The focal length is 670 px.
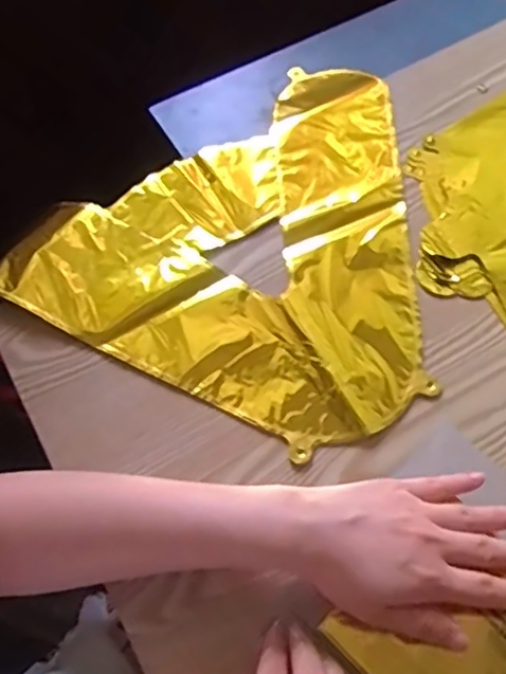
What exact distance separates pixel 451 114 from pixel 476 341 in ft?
0.757

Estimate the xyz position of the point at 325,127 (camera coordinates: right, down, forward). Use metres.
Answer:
(0.067, -0.192, 0.597)

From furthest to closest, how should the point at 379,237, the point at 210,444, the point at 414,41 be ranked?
the point at 414,41 → the point at 379,237 → the point at 210,444

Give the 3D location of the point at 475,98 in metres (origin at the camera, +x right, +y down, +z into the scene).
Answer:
(0.210, -0.224, 0.605)

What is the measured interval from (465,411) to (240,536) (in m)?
0.191

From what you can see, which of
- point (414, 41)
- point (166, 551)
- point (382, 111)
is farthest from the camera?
point (414, 41)

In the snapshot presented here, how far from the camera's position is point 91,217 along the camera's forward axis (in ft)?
1.833

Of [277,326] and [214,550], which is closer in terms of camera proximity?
[214,550]

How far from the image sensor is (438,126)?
591 millimetres

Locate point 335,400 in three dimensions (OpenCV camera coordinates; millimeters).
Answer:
(60, 44, 480)

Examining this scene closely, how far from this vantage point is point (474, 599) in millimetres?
389

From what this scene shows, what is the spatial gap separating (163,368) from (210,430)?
5.8 cm

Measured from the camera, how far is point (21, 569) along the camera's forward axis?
0.379 meters

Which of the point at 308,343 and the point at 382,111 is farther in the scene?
the point at 382,111

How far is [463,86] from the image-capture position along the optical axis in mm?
611

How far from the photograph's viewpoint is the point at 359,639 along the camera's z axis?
410 millimetres

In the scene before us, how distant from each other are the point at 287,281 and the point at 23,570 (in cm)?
27.2

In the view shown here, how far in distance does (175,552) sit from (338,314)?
213 millimetres

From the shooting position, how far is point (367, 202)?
55.8cm

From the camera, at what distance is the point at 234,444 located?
1.565 feet

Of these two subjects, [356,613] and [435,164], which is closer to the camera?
[356,613]

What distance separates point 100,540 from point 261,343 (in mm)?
191

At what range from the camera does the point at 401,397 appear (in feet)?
1.577
